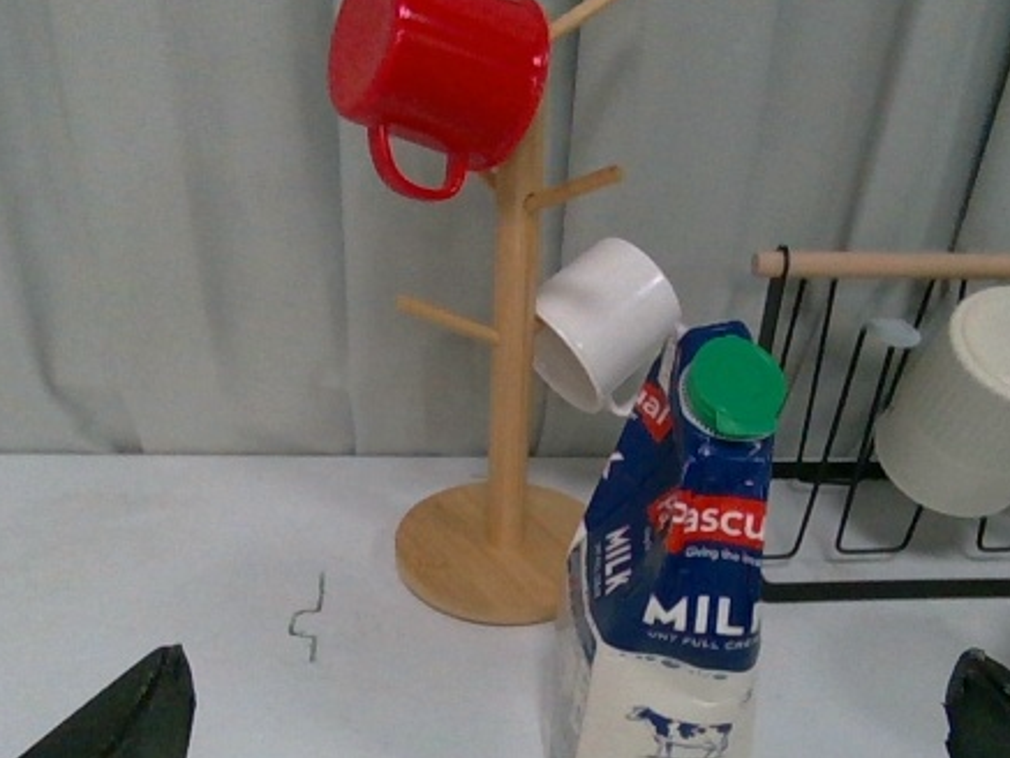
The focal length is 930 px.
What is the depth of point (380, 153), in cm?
37.3
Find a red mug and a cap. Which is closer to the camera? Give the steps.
Red mug: at (440, 61), depth ≈ 34.9 cm
Cap: at (733, 384), depth ≈ 28.3 cm
Compare the depths: 28.3 < 34.9
Closer to the camera: cap
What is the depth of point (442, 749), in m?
0.419
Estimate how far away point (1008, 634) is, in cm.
49.2
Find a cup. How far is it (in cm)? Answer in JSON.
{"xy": [990, 400], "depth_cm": 41.7}
